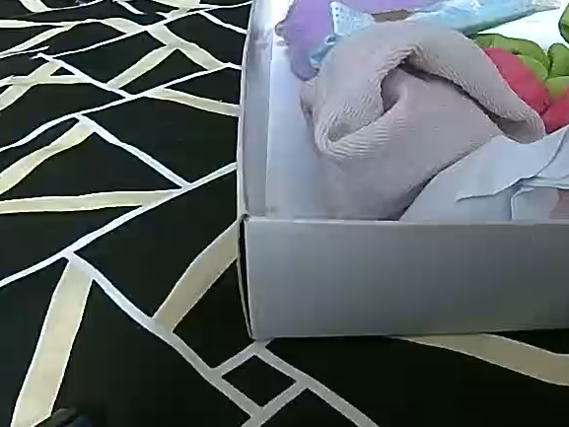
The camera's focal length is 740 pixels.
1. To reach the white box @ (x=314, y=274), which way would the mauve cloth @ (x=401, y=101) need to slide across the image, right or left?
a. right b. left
b
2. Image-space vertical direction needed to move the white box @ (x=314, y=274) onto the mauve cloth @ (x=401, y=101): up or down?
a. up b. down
a
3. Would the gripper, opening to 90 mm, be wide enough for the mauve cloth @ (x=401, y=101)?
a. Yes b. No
a
